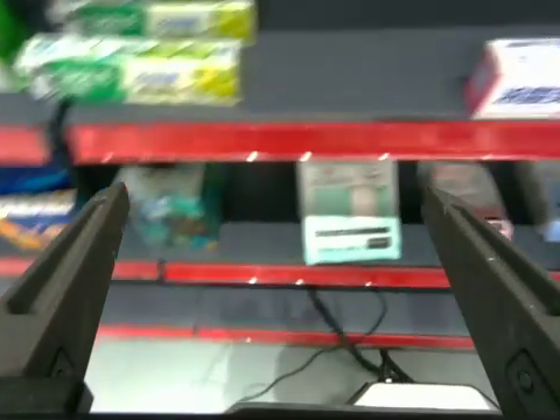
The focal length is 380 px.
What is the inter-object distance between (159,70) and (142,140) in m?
0.072

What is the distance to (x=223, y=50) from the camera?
1.174ft

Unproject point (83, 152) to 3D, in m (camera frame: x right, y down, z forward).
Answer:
(-0.209, -0.061, 0.390)

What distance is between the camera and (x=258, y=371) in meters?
1.118

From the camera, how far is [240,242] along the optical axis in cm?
72.6

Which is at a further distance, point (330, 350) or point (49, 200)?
point (330, 350)

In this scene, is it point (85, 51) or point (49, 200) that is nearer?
point (85, 51)

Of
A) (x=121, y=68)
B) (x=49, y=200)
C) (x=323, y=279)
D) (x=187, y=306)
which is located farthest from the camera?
(x=187, y=306)

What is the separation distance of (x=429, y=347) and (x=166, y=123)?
3.460 feet

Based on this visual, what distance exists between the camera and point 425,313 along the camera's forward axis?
106.0 cm

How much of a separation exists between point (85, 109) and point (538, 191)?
2.752 feet

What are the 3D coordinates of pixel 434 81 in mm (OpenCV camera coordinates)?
(158, -133, 410)

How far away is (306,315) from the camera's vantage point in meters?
0.994

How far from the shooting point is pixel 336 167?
0.700 meters

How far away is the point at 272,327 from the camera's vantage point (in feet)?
3.205

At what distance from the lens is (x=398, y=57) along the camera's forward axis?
42.7cm

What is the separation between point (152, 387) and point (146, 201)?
765 mm

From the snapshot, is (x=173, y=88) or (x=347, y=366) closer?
(x=173, y=88)

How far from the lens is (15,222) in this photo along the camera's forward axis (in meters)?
0.599

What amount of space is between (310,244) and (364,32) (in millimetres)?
363

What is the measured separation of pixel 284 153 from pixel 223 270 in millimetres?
364

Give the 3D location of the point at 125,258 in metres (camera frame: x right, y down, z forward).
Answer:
(-0.292, 0.092, 0.698)

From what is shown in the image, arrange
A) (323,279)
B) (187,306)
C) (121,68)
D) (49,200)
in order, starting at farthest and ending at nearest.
(187,306) > (323,279) > (49,200) > (121,68)
